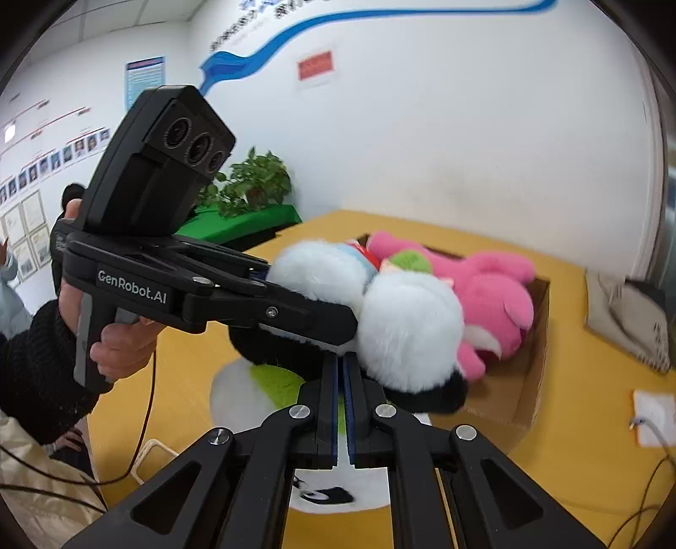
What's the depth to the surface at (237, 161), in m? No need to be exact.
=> 1.58
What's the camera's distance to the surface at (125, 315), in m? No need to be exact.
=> 0.12
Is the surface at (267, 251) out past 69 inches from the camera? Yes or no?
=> No
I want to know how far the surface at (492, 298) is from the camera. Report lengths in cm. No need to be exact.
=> 32
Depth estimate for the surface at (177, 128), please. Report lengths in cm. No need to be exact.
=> 9
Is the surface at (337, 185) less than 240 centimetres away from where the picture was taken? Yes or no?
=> Yes
